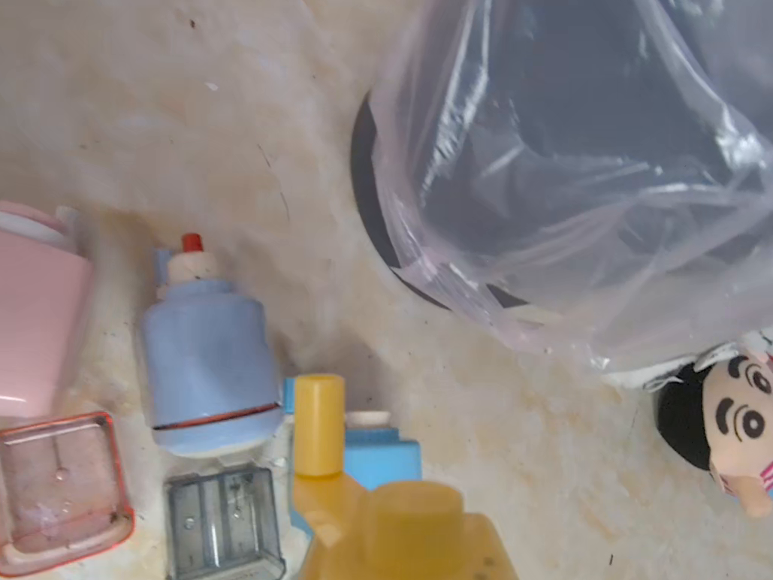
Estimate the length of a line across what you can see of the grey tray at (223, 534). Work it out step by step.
Physical size ≈ 6.2 cm
Edges: (166, 542), (278, 527)
Size in pixels = √((278 − 166)² + (542 − 527)²) = 113 px
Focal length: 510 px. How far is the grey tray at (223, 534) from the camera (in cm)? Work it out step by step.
Distance from the camera = focal length × physical size / size in pixels = 510 × 6.2 / 113 = 28.0 cm
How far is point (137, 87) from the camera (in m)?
0.29
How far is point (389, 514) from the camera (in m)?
0.07
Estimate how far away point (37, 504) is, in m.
0.25
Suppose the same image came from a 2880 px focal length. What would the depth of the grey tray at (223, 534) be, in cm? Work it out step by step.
Distance from the camera = focal length × physical size / size in pixels = 2880 × 6.2 / 113 = 158.0 cm
